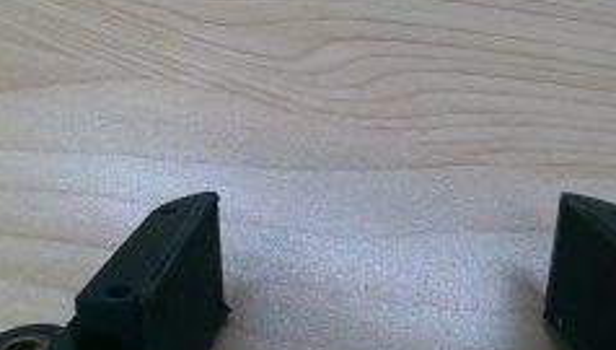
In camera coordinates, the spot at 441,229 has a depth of 11 centimetres.
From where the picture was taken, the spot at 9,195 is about 12 centimetres away.
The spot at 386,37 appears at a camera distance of 14 centimetres.
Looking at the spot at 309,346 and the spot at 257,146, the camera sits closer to the spot at 309,346.
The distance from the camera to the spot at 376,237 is 11 centimetres.
